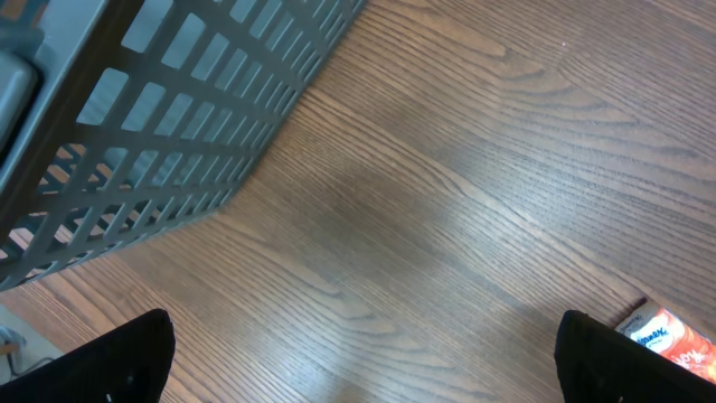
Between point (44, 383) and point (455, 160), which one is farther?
point (455, 160)

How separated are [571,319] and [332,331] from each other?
31.6 cm

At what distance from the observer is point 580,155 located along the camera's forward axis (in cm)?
33.0

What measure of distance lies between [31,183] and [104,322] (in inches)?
14.11

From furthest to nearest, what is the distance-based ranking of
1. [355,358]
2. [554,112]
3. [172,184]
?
[355,358], [554,112], [172,184]

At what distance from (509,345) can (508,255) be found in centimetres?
8.6

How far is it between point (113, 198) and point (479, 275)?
301mm

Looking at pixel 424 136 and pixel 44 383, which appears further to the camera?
pixel 424 136

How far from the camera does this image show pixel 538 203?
0.34m

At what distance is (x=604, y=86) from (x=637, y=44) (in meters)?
0.04

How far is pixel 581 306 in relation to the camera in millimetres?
334

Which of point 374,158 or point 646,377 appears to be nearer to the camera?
point 646,377

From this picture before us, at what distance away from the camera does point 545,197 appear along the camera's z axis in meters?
0.34

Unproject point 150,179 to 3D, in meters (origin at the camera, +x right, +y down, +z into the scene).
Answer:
(-0.122, -0.014, 0.211)

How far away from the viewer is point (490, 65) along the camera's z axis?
1.116 ft

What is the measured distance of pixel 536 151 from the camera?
1.102ft

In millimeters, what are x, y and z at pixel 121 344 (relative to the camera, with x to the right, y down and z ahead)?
(-50, 30, 76)

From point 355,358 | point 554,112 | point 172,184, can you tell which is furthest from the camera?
point 355,358

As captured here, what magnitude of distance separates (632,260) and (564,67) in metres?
0.18

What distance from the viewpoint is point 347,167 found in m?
0.37

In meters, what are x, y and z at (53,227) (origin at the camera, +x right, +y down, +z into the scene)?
(-0.145, 0.012, 0.170)

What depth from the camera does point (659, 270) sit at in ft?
1.06

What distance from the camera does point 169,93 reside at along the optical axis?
179 mm
